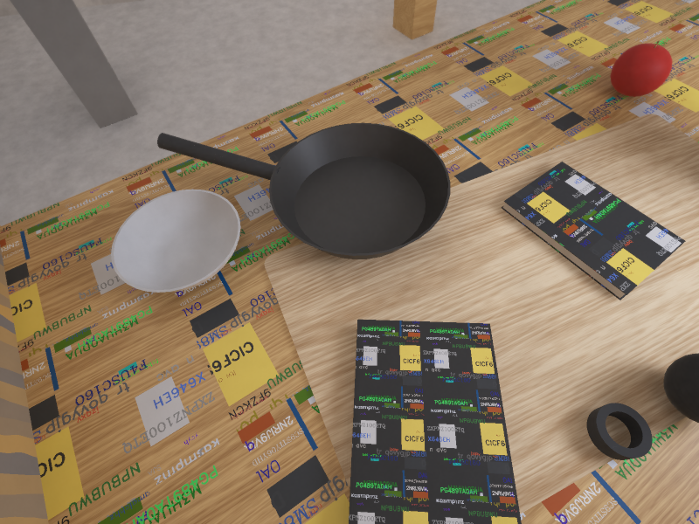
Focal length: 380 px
1. Guess how far pixel <162, 225> is from the lens. Use a full sentence.
The picture puts pixel <162, 225> at a depth of 52.3 centimetres.
2. What is the depth value of the pan at <347, 187>? Use a full sentence.
The estimated depth of the pan at <347, 187> from the camera is 55.7 centimetres.
3. Distance of the bowl at <176, 241> from the lens? Use a full sentence.
From where the picture was taken, the bowl at <176, 241> is about 51.9 centimetres away.
4. Depth estimate for the book at <592, 228>, please. Use a full sentence.
In this image, the depth of the book at <592, 228> is roughly 48.8 centimetres.
